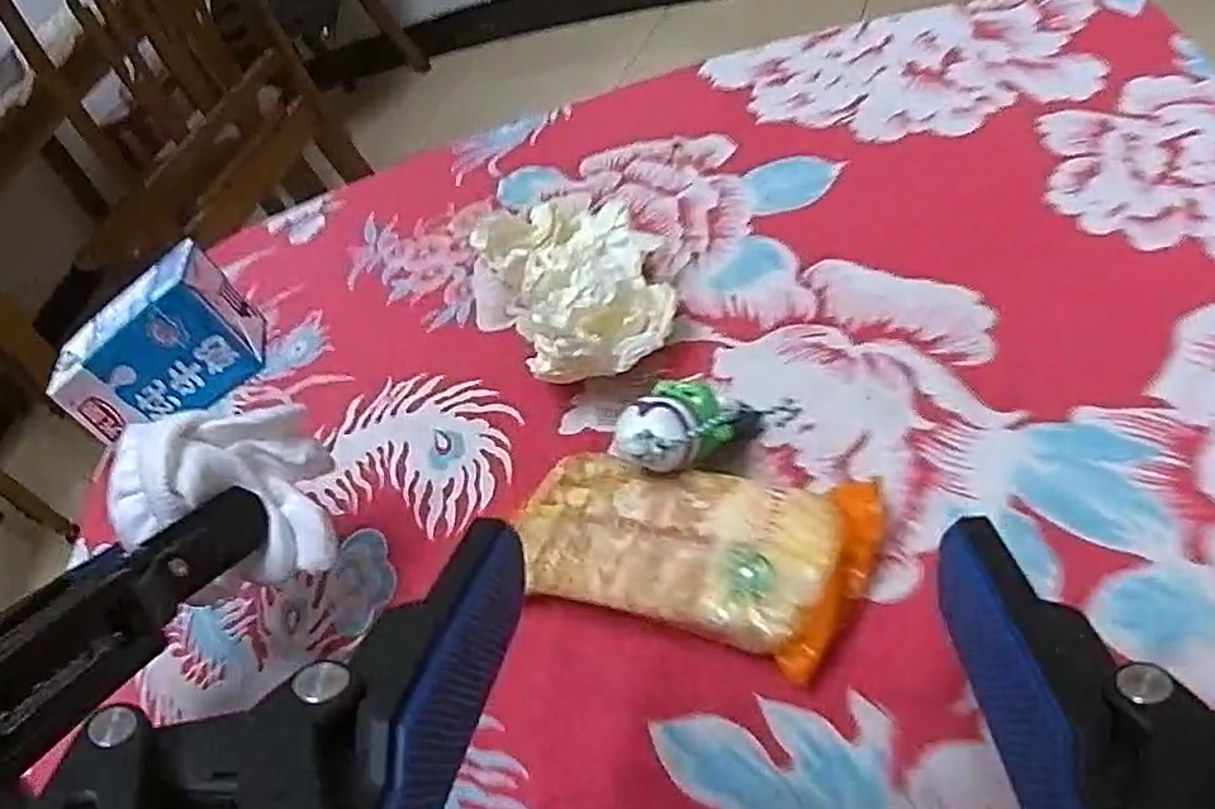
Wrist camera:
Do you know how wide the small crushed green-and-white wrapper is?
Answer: 23 millimetres wide.
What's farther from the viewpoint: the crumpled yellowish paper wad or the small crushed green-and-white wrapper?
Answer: The crumpled yellowish paper wad, by depth.
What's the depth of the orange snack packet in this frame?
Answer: Close to 173 millimetres.
